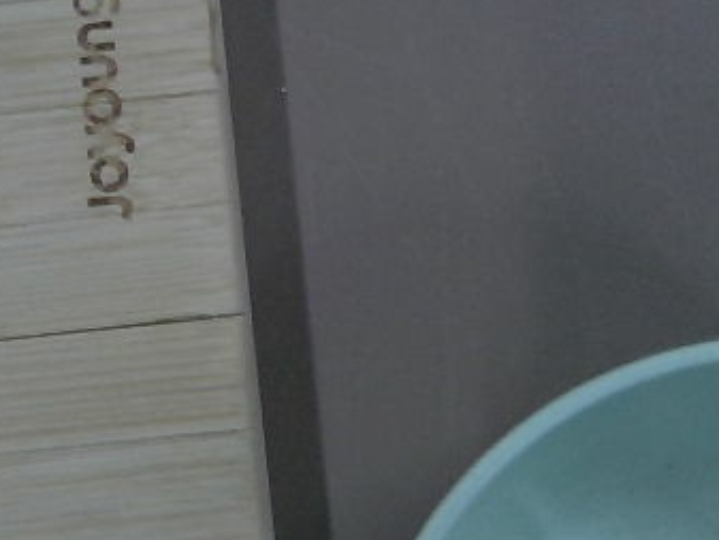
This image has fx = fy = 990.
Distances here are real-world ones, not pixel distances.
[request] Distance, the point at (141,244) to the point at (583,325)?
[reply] approximately 9.3 cm
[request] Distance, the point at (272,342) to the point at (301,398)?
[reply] approximately 1.3 cm
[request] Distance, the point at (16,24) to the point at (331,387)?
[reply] approximately 9.7 cm
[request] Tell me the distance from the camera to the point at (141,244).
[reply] approximately 19.2 cm
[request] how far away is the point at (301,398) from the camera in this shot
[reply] approximately 20.8 cm
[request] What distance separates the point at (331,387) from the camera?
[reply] approximately 20.9 cm
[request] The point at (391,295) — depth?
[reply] approximately 21.0 cm
